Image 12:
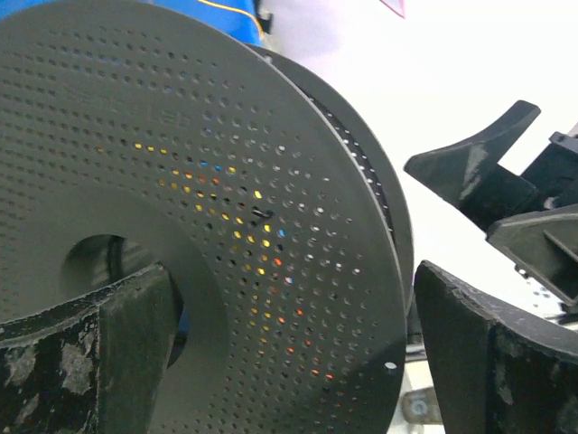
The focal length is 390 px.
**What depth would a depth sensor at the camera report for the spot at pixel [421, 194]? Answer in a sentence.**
The distance between the lens and the spot at pixel [421, 194] is 81 cm.

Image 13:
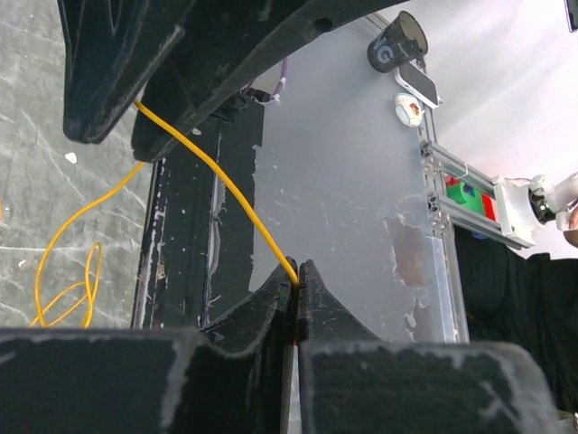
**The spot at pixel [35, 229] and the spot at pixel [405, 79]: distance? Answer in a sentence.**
Between the spot at pixel [35, 229] and the spot at pixel [405, 79], the distance is 70 cm.

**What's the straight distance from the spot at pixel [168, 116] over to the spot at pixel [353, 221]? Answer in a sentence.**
The 3D distance between the spot at pixel [168, 116] and the spot at pixel [353, 221] comes to 46 cm.

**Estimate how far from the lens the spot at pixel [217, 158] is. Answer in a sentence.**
Along the camera's viewing axis, the spot at pixel [217, 158] is 46 cm out.

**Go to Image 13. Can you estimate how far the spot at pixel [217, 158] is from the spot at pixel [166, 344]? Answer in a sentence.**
The Euclidean distance from the spot at pixel [166, 344] to the spot at pixel [217, 158] measures 44 cm.

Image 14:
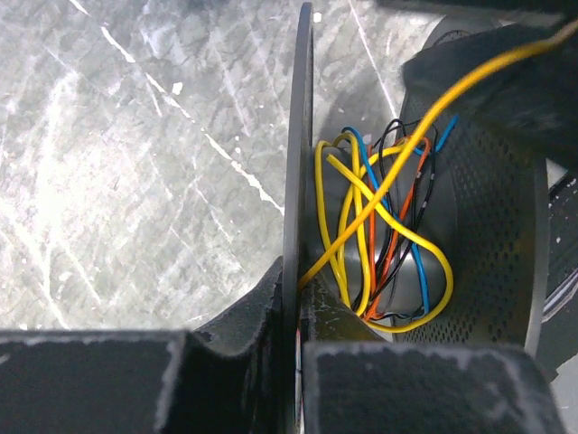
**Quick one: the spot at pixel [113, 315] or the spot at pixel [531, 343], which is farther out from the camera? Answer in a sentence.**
Seen from the camera, of the spot at pixel [531, 343] and the spot at pixel [113, 315] the further one is the spot at pixel [113, 315].

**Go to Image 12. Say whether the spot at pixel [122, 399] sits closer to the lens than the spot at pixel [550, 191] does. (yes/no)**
Yes

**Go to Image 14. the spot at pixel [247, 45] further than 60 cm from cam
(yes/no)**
No

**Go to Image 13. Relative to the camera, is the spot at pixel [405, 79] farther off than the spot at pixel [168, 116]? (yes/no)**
Yes

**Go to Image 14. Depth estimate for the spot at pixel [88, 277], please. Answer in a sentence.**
The z-distance from the camera to the spot at pixel [88, 277] is 29 cm.

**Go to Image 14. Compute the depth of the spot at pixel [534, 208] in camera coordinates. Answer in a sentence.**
From where the picture was taken, the spot at pixel [534, 208] is about 10 cm away.

